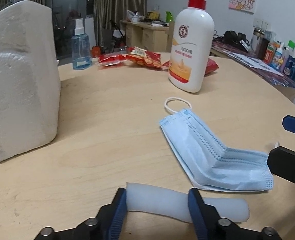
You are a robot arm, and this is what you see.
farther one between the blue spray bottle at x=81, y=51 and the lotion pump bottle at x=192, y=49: blue spray bottle
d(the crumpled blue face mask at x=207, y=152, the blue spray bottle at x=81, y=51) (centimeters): 35
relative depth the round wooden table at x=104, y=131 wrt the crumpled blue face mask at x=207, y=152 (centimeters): 6
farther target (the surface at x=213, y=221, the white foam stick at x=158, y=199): white foam stick at x=158, y=199
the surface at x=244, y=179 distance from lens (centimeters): 12
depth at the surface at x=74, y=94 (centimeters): 25
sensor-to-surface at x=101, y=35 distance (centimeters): 289
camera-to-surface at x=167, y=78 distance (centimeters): 31
